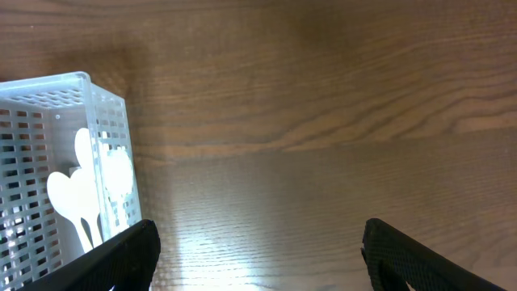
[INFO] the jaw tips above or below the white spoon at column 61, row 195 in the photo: Below.
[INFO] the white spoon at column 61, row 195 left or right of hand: Left.
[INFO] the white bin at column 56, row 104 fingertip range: 34.5 cm.
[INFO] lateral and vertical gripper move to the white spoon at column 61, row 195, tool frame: Left 24.3 cm, down 12.0 cm.
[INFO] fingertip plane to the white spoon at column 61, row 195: 19.3 cm.
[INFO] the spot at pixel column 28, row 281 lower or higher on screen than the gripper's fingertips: Lower.
